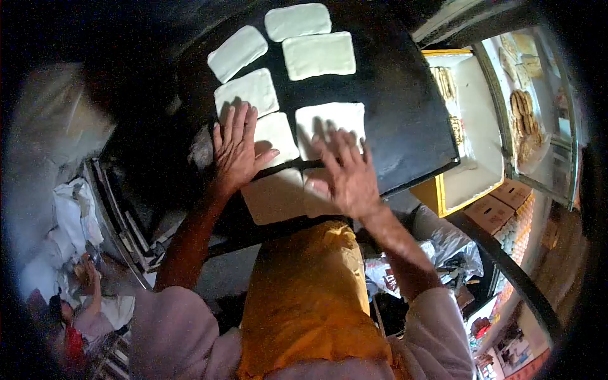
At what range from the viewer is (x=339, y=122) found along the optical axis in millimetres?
383

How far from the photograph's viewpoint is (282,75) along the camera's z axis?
0.372 m

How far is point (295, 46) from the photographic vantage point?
0.345 metres

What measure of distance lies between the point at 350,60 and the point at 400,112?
16.3 centimetres

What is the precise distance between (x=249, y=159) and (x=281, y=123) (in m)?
0.106

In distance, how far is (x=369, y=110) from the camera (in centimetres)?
38.0

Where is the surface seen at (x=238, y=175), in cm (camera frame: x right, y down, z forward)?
(-11.9, -3.5, 37.0)

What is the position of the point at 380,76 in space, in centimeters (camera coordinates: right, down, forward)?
(18.5, -26.6, 35.9)

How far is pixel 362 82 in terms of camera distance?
1.199ft

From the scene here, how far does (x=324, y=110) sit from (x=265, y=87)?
140 mm

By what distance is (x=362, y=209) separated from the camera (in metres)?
0.339

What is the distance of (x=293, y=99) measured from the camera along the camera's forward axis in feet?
1.265

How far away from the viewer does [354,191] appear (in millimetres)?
337

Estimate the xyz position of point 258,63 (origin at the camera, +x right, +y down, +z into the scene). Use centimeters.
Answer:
(-9.3, -30.0, 37.1)

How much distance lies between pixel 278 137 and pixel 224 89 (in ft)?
0.610

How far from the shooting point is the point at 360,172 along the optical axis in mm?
341

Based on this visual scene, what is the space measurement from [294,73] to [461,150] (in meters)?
0.903

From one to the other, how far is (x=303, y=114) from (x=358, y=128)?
12.0cm
